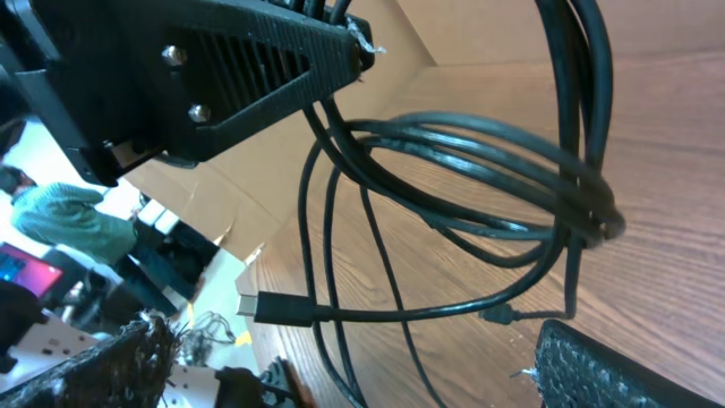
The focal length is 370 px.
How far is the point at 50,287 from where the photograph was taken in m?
2.17

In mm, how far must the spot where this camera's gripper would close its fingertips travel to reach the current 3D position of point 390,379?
439

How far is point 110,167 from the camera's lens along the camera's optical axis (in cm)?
13.4

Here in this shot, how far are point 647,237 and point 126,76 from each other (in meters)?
0.47

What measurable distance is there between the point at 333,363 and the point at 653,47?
26.47 inches

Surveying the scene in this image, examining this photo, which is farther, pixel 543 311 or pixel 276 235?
pixel 276 235

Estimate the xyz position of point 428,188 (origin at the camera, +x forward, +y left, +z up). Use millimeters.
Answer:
(689, -129, 25)

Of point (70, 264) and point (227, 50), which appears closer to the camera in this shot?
point (227, 50)

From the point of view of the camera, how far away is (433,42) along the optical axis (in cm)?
94.2

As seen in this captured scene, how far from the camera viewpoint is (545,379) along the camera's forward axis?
0.09m

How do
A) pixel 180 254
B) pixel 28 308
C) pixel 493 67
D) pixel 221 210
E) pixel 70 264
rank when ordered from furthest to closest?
pixel 180 254
pixel 70 264
pixel 221 210
pixel 493 67
pixel 28 308

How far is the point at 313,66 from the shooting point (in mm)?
116

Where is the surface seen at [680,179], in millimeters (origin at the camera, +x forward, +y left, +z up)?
(404, -356, 25)

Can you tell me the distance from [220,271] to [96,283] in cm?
90.1

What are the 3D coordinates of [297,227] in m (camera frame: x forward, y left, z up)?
(0.940, 0.158, -0.064)

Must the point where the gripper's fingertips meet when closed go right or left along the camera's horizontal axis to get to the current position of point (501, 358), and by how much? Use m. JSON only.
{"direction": "right", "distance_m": 0.159}

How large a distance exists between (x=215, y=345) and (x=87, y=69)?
8.669 feet

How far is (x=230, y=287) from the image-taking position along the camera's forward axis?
111.71 inches

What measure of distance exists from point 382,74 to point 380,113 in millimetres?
108

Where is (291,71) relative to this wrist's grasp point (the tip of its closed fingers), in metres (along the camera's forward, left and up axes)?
(0.026, 0.022, 0.078)

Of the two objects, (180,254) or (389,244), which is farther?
(180,254)

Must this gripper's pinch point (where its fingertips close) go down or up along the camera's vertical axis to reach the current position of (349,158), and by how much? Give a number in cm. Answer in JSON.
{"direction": "up", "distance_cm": 5.2}

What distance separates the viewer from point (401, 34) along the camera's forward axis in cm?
100.2

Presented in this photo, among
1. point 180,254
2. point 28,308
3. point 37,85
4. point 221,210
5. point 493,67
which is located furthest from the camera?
point 180,254

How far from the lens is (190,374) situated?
1.354 ft

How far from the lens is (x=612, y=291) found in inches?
14.90

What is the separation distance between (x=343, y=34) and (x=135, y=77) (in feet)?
0.26
